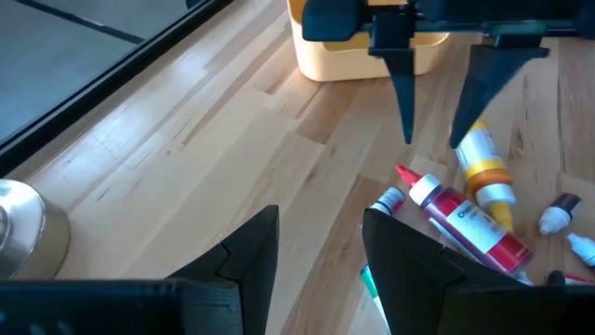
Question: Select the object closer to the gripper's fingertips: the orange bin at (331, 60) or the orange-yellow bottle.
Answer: The orange-yellow bottle

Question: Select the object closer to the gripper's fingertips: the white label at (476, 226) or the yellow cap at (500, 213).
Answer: The white label

